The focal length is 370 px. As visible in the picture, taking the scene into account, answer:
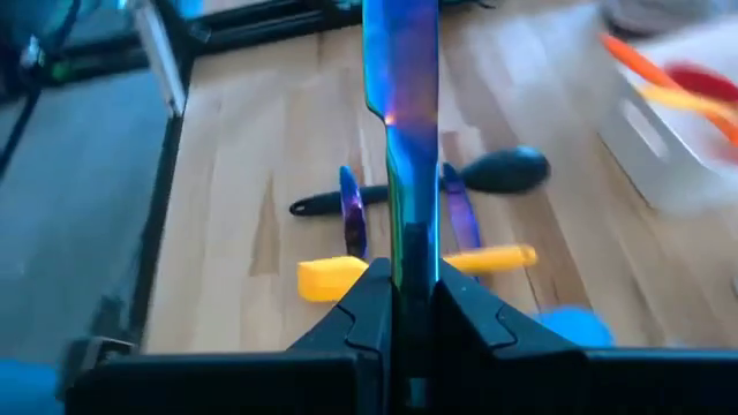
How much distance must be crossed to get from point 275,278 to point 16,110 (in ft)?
7.61

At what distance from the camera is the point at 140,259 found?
0.40 m

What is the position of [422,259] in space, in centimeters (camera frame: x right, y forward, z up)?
(1.1, 8.7, -1.2)

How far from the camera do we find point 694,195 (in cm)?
30.6

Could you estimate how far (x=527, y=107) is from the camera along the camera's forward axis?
417 millimetres

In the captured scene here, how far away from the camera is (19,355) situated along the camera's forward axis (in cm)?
126.2

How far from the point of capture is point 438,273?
9.0cm

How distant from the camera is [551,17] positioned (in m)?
0.48

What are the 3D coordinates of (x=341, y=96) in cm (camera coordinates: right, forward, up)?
(-4.3, 46.7, 13.9)

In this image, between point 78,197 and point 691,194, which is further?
point 78,197

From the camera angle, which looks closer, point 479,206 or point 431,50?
point 431,50

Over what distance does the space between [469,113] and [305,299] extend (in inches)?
10.66

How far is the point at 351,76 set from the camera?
1.578ft

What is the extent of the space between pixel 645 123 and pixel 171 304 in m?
0.46

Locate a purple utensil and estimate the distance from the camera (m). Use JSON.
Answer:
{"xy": [401, 110], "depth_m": 0.088}

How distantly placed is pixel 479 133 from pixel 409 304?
35.7 cm

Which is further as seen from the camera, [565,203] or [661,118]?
[565,203]

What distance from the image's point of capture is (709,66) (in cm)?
35.4
